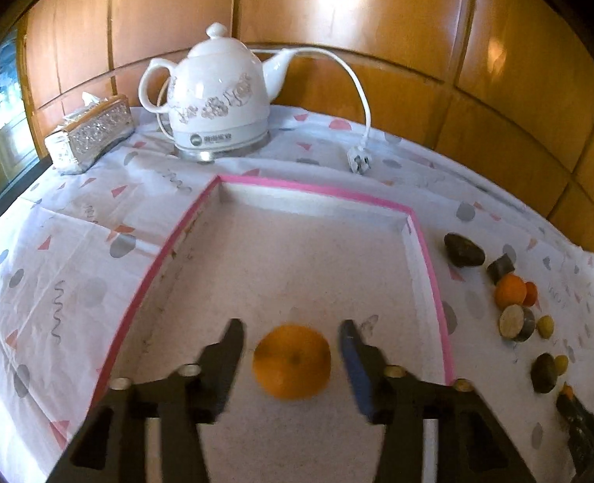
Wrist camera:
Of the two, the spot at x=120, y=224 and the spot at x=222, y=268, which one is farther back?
The spot at x=120, y=224
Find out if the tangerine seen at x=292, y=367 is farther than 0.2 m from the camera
No
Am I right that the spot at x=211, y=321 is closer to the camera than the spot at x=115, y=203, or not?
Yes
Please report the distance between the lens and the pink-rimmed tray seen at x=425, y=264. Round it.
~0.16 m
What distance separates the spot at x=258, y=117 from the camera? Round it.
~0.29 m
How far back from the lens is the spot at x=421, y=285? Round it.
~0.16 m
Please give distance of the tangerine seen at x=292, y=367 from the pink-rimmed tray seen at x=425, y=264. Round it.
~0.12 m
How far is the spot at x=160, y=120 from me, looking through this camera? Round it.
~0.33 m
